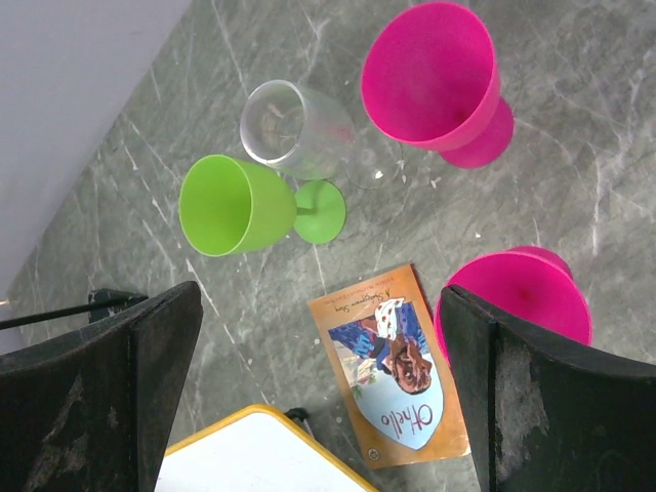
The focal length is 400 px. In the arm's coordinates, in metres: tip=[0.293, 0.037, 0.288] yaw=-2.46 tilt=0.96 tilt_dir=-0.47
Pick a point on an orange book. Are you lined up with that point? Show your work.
Orange book: at (395, 374)
Going straight down, the gripper lands at: (476, 252)
Gap right in the picture ≈ -0.079 m
Gap up in the picture ≈ -0.131 m
Picture right, in the arm's axes = (cos(yaw), sin(yaw)) = (cos(-2.46), sin(-2.46)) = (-0.777, -0.630)
Picture up, in the arm's axes = (-sin(yaw), cos(yaw)) = (0.630, -0.777)
Move = gap right · picture right + gap up · picture up = -0.079 · (-0.777, -0.630) + (-0.131) · (0.630, -0.777) = (-0.021, 0.152) m
Target = tip + move = (0.293, 0.037) + (-0.021, 0.152) = (0.272, 0.189) m
Distance to move = √((-0.021)² + 0.152²) = 0.153 m
Lined up (within 0.02 m)? 0.153 ≥ 0.02, so no
